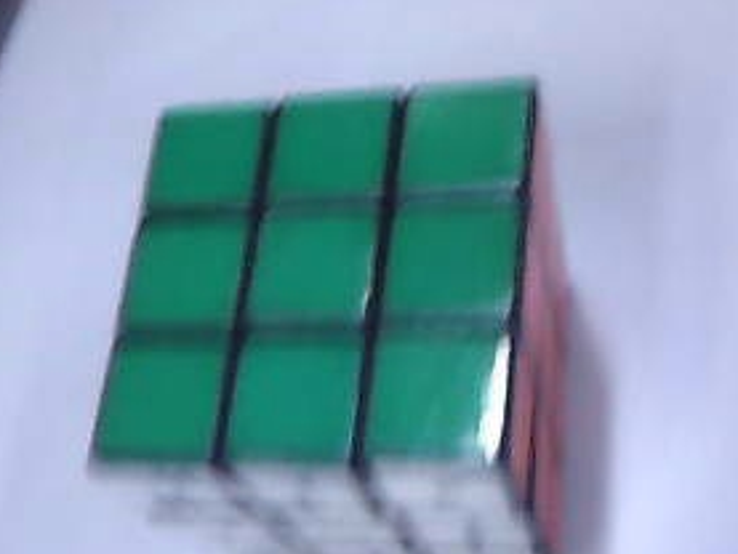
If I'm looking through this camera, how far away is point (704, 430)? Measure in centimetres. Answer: About 20.2 centimetres.
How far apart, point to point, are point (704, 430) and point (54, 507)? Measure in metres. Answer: Approximately 0.118 metres.
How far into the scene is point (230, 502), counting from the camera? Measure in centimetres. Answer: Looks like 17.2 centimetres.
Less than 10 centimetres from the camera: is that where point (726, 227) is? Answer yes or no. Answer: No
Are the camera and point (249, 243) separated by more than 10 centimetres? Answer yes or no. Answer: Yes
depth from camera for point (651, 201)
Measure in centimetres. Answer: Roughly 22.6 centimetres.
